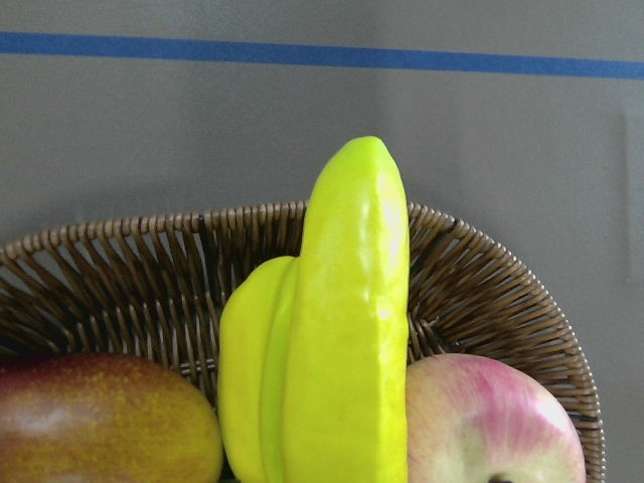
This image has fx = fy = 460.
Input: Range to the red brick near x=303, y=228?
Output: no red brick in this image
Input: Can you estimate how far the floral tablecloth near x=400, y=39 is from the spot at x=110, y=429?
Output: no floral tablecloth in view
Input: Say how far the spot at x=430, y=389 is from the apple near x=494, y=423.
Output: 0.024 m
Input: What's the camera depth reading for the wicker basket near x=484, y=292?
Output: 0.219 m
Input: Which sits further from the lens, the spot at x=188, y=43 or the spot at x=273, y=289?
Output: the spot at x=188, y=43
Input: Give the depth of the mango near x=101, y=423 relative to the camera.
Output: 0.160 m
